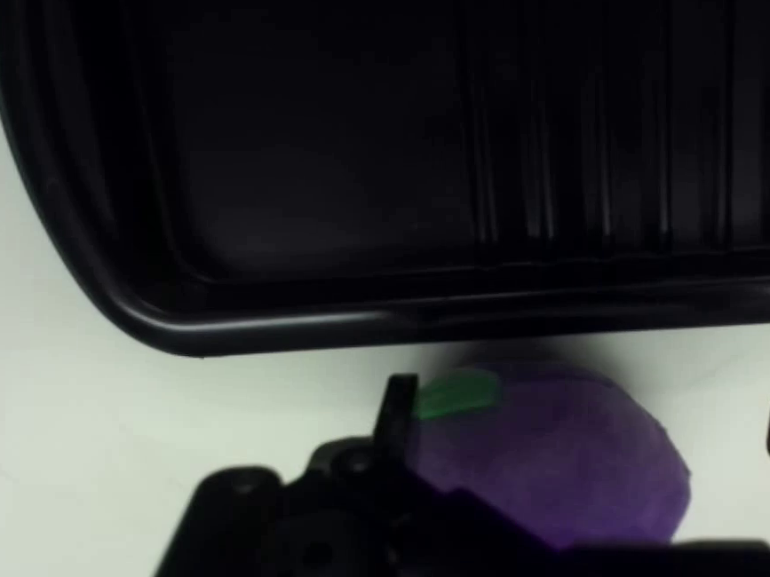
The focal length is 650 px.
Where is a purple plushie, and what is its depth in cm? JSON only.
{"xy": [564, 454], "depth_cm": 15.4}
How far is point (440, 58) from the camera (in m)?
0.187
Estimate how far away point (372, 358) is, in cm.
21.7
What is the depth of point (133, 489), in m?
0.236
